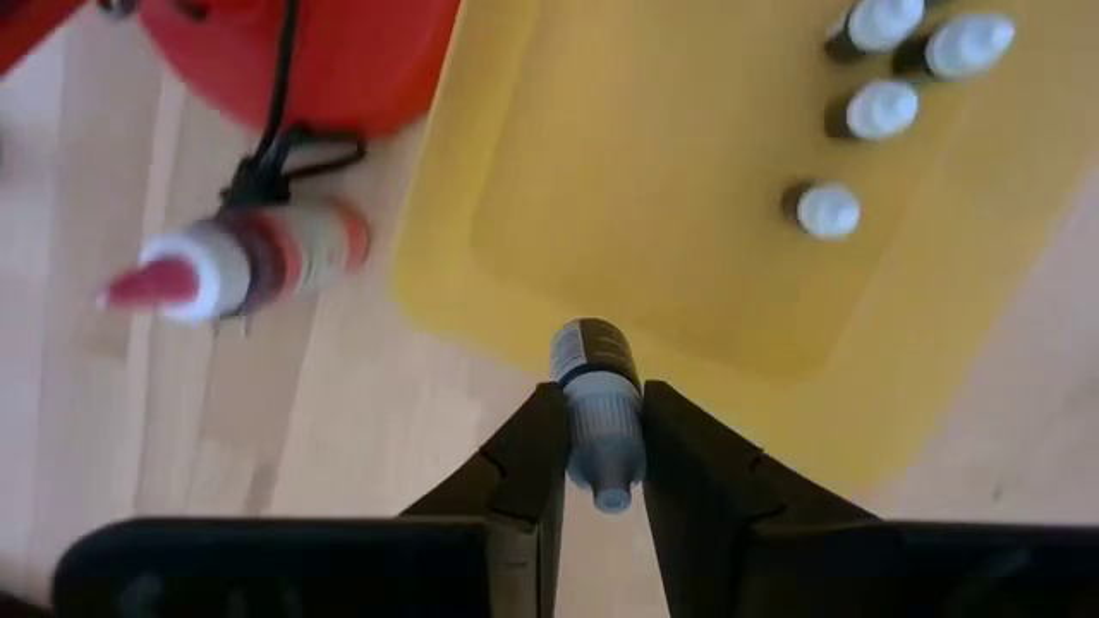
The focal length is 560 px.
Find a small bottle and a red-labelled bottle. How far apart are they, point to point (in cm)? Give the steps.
Small bottle: at (861, 42), depth ≈ 18.2 cm
Red-labelled bottle: at (253, 256), depth ≈ 17.2 cm
Offset across the image ≈ 20.8 cm
Depth offset = 18.2 - 17.2 = 1.0 cm
Straight-line distance = √(offset across the image² + depth offset²) = √(20.8² + 1.0²) = 20.8 cm
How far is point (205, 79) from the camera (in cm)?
21.8
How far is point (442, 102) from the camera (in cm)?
23.3
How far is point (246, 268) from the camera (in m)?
0.169
